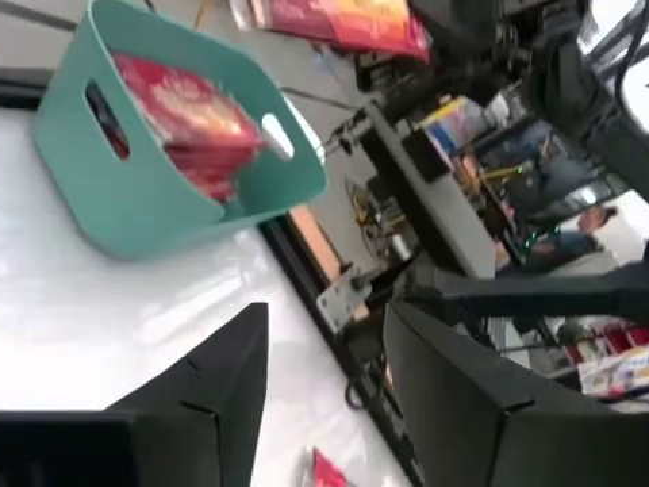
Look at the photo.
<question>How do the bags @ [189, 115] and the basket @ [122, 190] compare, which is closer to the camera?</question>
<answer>The basket</answer>
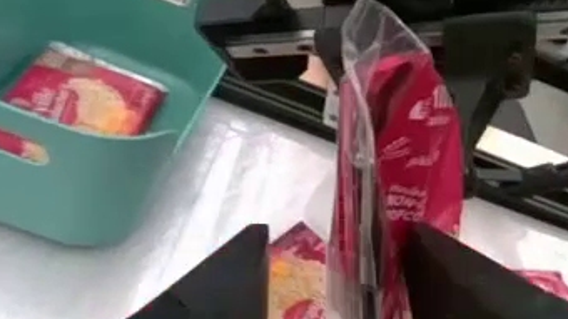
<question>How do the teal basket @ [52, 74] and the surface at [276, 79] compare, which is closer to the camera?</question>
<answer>The surface at [276, 79]</answer>
